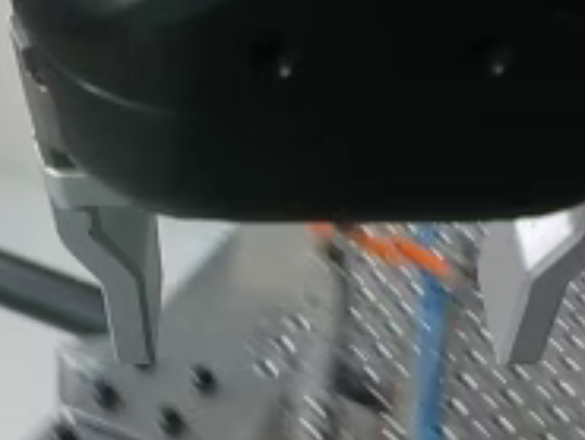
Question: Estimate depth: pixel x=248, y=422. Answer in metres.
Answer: It's roughly 0.382 m from the lens.

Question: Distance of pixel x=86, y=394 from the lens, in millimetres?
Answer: Maybe 383 mm.

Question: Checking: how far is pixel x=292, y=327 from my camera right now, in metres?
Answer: 0.443 m, roughly.

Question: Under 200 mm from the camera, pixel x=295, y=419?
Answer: No.

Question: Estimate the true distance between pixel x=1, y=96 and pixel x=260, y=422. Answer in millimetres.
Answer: Just about 1609 mm.

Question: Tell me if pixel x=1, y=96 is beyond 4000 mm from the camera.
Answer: No.

